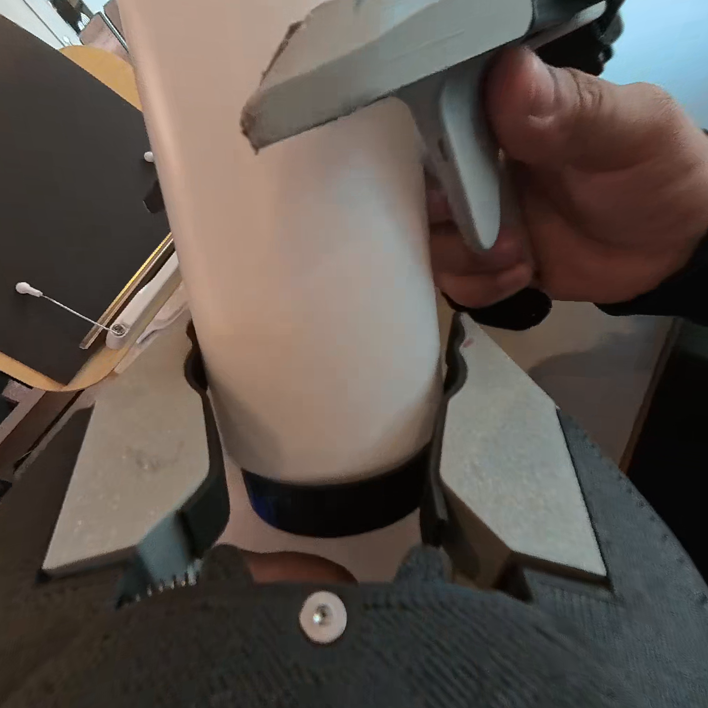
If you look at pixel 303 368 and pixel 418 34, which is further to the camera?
pixel 303 368

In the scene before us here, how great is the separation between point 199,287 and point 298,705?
0.250ft

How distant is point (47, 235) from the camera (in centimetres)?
34.7

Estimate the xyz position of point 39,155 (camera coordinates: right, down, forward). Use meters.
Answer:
(-0.310, -0.195, 0.357)

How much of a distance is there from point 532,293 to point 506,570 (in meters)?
0.143

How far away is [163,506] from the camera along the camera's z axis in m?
0.065

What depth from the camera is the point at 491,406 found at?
9.1cm

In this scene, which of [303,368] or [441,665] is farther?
[303,368]

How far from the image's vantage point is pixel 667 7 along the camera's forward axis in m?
0.387

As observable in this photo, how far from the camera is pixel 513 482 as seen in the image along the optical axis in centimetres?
7.4

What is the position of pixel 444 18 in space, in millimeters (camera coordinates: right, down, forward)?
(15, -57, 66)

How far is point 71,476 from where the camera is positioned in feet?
0.225

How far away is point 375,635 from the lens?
1.94 inches

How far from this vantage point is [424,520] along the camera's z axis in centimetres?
8.0

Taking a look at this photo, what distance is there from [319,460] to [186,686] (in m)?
0.053

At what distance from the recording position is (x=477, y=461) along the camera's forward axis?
7.8 centimetres

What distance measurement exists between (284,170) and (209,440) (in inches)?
2.20

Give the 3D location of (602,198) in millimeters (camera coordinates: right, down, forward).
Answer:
(83, -52, 137)

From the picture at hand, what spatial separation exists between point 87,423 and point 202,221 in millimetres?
50

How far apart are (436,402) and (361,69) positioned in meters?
0.076
